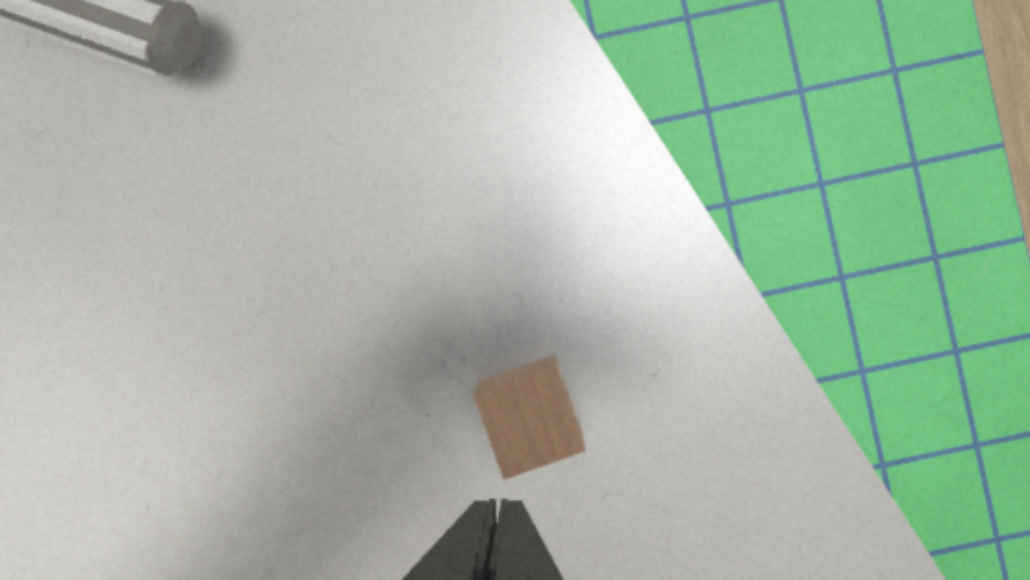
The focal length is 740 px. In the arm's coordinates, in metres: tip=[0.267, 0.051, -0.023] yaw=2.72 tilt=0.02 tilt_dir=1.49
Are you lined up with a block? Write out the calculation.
Block: pixel (528, 417)
Going straight down, the gripper lands at: (508, 468)
Offset right in the picture ≈ 0.005 m
Offset up in the picture ≈ 0.012 m
Picture right, in the arm's axes = (cos(yaw), sin(yaw)) = (cos(2.72), sin(2.72)) = (-0.912, 0.409)
Picture up, in the arm's axes = (-sin(yaw), cos(yaw)) = (-0.409, -0.912)
Move = offset right × picture right + offset up × picture up = 0.005 × (-0.912, 0.409) + 0.012 × (-0.409, -0.912) = (-0.009, -0.009) m
Target = tip + move = (0.267, 0.051) + (-0.009, -0.009) = (0.258, 0.042) m
Length of the move = √((-0.009)² + (-0.009)²) = 0.013 m
Lined up (within 0.02 m)? 0.013 < 0.02, so yes
